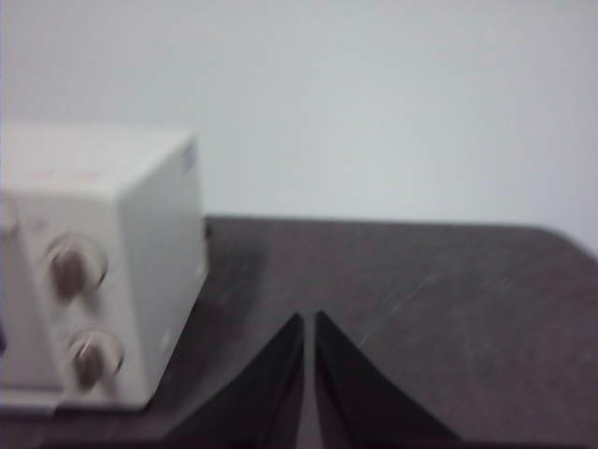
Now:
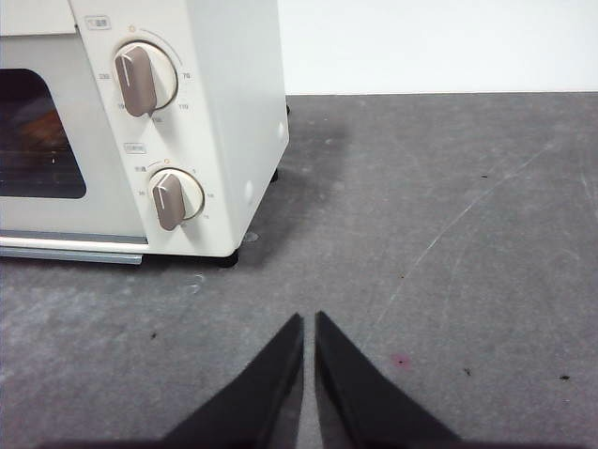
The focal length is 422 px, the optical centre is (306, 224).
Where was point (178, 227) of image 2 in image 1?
[95, 384]
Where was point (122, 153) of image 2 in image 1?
[47, 320]
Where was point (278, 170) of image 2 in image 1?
[196, 302]
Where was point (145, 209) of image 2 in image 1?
[63, 368]
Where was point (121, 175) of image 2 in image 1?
[44, 337]
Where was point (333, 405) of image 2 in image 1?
on the gripper
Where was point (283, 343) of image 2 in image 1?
on the gripper
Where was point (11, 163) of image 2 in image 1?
out of view
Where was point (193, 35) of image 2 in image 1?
[123, 234]
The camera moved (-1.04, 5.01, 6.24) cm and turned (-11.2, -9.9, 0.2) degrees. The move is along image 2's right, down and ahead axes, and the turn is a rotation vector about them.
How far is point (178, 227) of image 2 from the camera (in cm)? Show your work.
Same point in image 1: (95, 384)
Lens distortion: small
With the camera's turn undone = (95, 384) rotated by (11.2, 9.9, -0.2) degrees = (188, 288)
Disparity in y = 288 - 227 = 61 px
Pixels from centre = 288 - 224 = 64 px
Depth = (focal length × move down - pixels from centre × move ahead) / disparity = (422 × 5.01 - 64 × 6.24) / 61 = (2114.22 - 399.36) / 61 = 1714.86 / 61 = 28.1 cm
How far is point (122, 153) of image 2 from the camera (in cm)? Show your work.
Same point in image 1: (47, 320)
Lens distortion: small
With the camera's turn undone = (47, 320) rotated by (11.2, 9.9, -0.2) degrees = (143, 232)
Disparity in y = 232 - 153 = 79 px
Pixels from centre = 232 - 224 = 8 px
Depth = (focal length × move down - pixels from centre × move ahead) / disparity = (422 × 5.01 - 8 × 6.24) / 79 = (2114.22 - 49.92) / 79 = 2064.3 / 79 = 26.1 cm
